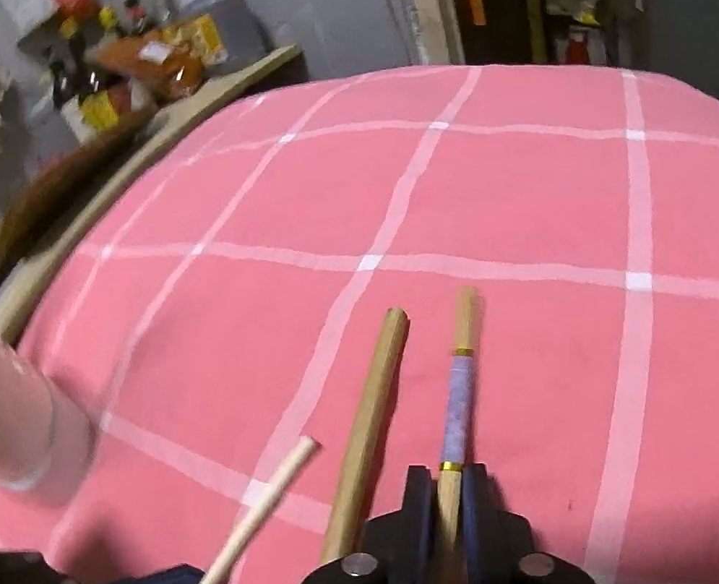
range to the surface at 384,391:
14 cm.
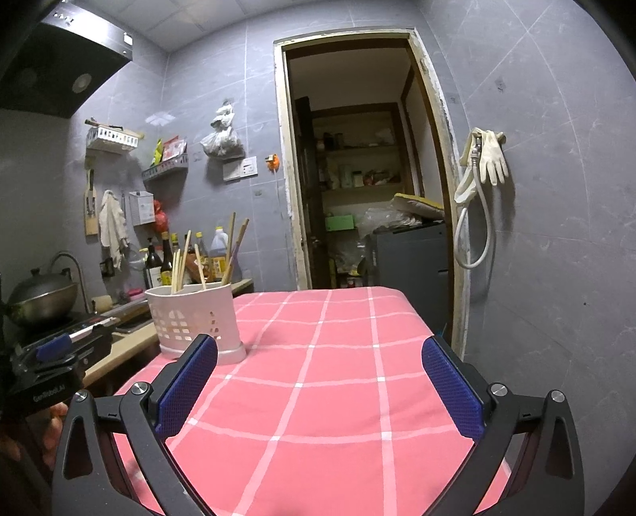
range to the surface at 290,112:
100 cm.
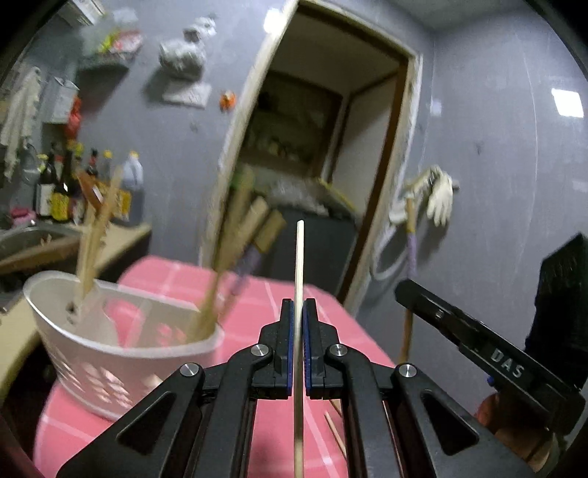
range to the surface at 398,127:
90 cm.
